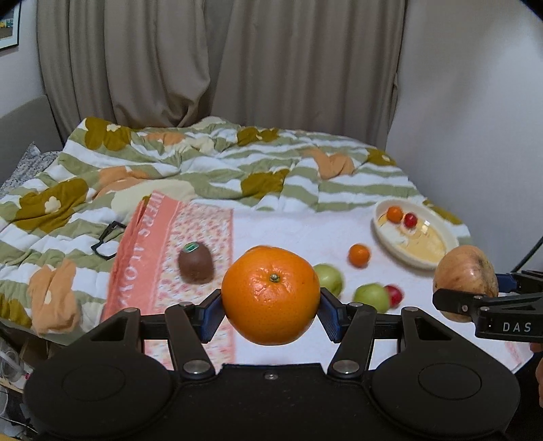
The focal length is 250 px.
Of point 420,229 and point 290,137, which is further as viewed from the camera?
point 290,137

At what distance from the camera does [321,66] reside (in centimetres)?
120.4

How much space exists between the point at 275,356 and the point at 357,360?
0.796 feet

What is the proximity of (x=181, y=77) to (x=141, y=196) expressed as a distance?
0.768 m

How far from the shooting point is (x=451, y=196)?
94.2 centimetres

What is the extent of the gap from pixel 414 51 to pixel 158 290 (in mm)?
1581

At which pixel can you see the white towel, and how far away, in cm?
(298, 234), 44.7 cm

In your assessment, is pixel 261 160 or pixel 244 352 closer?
pixel 244 352

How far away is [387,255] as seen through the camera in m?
0.426

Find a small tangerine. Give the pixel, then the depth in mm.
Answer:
[358, 254], 387 mm

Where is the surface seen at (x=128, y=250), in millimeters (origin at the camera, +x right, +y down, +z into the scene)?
(-230, 21, 358)

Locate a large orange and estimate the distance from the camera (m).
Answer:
[270,294], 0.121 m

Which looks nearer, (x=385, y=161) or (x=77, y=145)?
(x=77, y=145)

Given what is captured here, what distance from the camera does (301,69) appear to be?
119.8 centimetres

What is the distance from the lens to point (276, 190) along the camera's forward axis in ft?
2.707

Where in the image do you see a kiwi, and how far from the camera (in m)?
[196,263], 0.335 m

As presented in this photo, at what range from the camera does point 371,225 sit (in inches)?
19.12

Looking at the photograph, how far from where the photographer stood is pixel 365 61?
1.174 metres

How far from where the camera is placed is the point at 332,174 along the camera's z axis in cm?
99.6

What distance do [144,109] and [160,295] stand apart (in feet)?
4.121

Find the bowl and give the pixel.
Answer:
(385, 241)

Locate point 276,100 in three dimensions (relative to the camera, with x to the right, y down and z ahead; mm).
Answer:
(23, -810, 1353)
